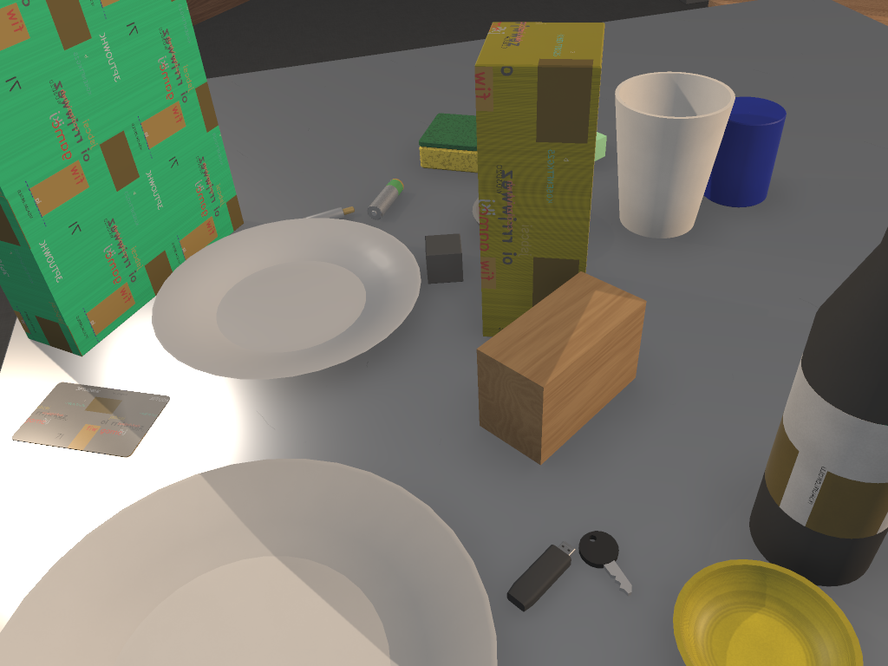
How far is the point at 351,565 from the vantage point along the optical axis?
398 millimetres

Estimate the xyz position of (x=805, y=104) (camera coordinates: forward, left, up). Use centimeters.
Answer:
(80.1, -37.7, 23.9)

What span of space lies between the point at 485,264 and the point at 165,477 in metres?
0.24

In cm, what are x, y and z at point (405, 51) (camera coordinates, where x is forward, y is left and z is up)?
(98.6, 5.0, 36.2)

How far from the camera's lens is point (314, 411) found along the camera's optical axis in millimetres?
495

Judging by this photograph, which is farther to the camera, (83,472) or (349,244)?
(349,244)

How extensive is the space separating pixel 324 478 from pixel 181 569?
86 mm

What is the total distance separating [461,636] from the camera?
0.35 meters

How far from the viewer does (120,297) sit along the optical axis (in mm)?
568

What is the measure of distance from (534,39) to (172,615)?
0.37 metres

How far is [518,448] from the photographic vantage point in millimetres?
458

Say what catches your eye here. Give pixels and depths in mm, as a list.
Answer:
- block [558, 364]: 422 mm
- cylinder [747, 153]: 622 mm

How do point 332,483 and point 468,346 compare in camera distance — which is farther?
point 468,346

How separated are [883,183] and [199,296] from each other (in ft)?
1.92

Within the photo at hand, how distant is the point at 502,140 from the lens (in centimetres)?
44.3

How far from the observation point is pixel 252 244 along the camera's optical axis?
2.058 ft

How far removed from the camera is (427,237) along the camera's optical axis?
59.5cm
